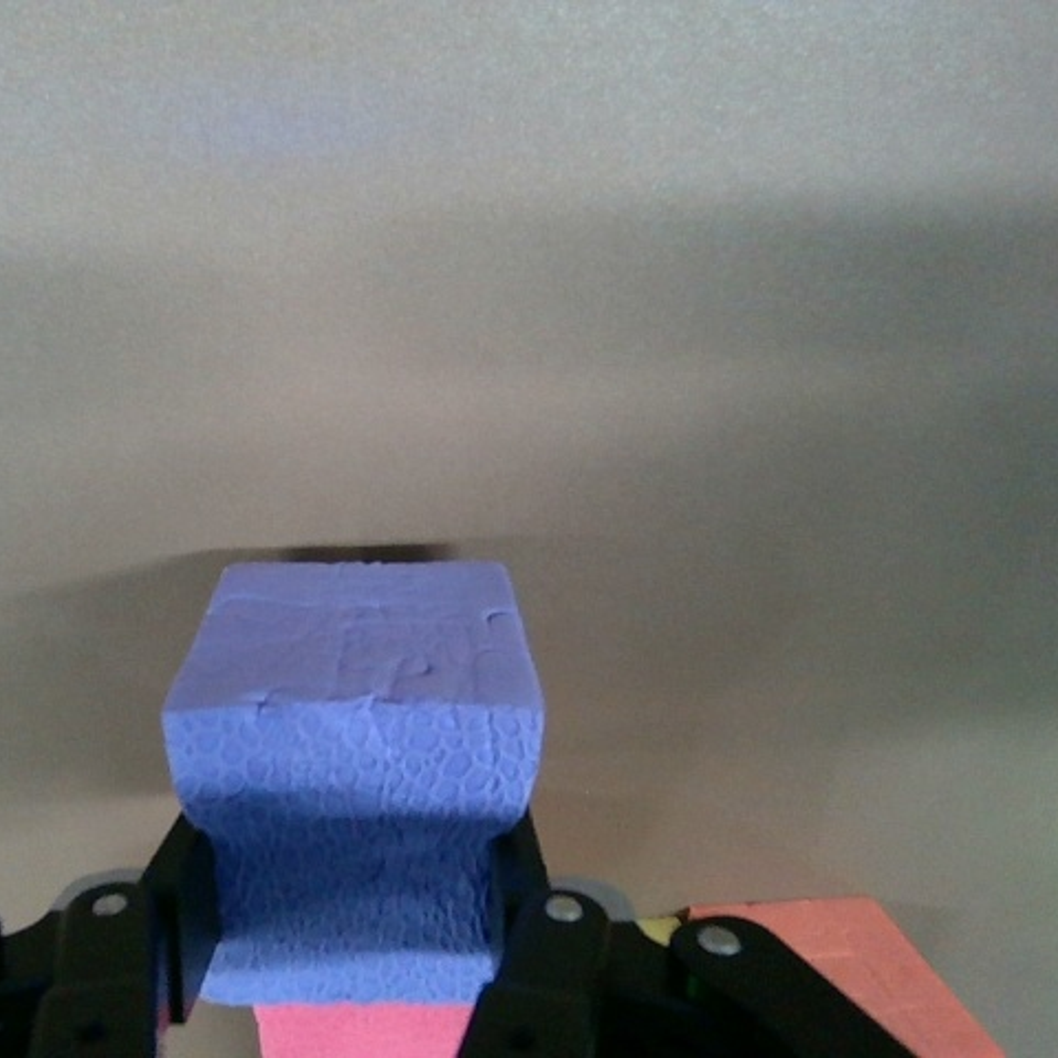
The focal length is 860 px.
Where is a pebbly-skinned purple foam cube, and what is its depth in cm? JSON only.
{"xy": [353, 715], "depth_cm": 12.8}
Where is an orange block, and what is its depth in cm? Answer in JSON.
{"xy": [849, 937], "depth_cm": 25.7}
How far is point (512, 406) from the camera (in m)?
0.189
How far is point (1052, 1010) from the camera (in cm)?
30.9
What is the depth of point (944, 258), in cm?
18.5
